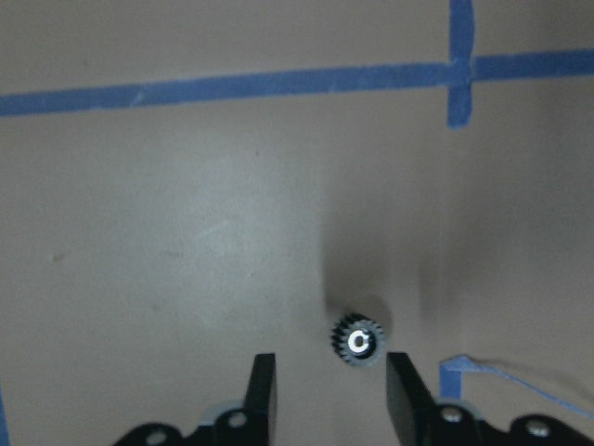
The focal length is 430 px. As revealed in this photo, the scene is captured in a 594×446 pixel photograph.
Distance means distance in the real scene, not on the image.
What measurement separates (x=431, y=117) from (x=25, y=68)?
186 millimetres

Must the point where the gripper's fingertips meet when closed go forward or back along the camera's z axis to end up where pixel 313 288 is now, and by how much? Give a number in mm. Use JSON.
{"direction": "forward", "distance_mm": 41}

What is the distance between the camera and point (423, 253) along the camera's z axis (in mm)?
191

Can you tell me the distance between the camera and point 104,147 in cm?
20.2

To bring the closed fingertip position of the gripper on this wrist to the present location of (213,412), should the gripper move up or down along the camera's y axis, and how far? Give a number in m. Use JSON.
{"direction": "down", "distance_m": 0.033}

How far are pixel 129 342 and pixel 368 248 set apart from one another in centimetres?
12.9

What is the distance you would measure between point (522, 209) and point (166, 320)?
0.172m

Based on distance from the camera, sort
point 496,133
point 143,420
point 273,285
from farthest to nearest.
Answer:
point 143,420 → point 273,285 → point 496,133

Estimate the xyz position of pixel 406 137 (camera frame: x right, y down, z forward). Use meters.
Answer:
(0.046, -0.036, 0.184)

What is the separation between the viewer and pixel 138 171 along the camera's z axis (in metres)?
0.202

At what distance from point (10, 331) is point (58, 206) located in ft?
0.248

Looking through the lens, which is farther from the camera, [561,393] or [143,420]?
[143,420]

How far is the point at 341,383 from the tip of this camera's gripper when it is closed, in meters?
0.051

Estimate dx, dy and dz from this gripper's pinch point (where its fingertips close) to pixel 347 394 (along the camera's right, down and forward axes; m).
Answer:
(0.012, 0.025, 0.047)

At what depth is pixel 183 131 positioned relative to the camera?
0.196 metres

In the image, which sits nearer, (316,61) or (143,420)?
(316,61)

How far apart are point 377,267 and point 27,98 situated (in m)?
0.182

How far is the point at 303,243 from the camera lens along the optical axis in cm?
19.8

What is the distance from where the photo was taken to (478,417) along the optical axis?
0.368 feet

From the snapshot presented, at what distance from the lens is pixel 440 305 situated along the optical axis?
0.637ft

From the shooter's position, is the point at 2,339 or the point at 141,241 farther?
the point at 2,339

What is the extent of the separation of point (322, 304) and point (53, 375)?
15.0cm

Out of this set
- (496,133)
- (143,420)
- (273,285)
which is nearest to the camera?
(496,133)

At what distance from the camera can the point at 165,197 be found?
0.665 feet

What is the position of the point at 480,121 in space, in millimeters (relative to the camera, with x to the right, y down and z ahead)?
(75, -42, 179)

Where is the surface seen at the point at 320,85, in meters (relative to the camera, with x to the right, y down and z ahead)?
(0.009, -0.059, 0.184)

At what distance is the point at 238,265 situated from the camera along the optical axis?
0.668ft
